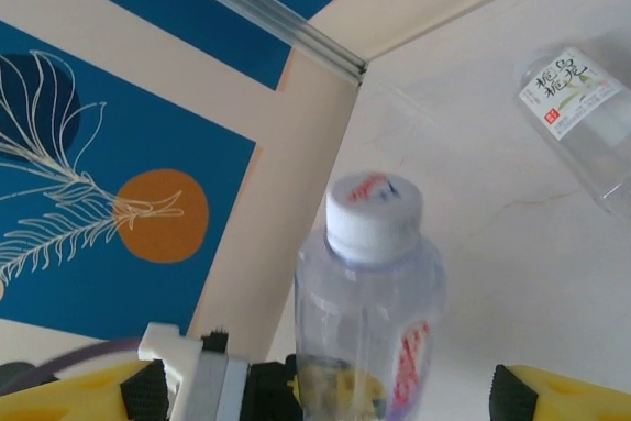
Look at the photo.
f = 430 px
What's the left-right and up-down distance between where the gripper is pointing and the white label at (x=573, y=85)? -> 0.206 meters to the right; 0.018 meters up.
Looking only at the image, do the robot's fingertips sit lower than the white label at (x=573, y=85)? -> Yes.
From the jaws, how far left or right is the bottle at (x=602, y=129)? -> 0.215 meters to the right.
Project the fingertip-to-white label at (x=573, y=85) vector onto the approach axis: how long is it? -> 0.308 meters.
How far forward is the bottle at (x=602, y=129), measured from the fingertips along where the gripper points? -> 0.267 meters.
